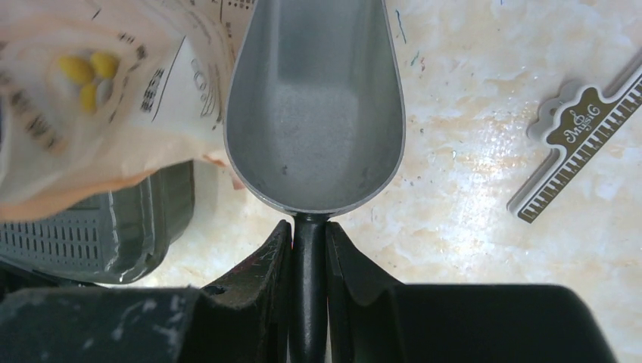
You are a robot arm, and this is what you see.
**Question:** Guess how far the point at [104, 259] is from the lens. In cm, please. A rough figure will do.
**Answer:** Close to 27cm.

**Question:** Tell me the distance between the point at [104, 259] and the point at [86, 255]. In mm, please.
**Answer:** Looks like 22mm.

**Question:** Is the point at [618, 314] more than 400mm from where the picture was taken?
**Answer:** no

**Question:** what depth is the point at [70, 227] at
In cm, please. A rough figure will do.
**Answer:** Depth: 28cm.

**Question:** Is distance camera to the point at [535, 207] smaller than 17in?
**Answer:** yes

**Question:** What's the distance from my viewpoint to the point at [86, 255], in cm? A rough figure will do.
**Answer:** The point at [86, 255] sits about 28cm away.

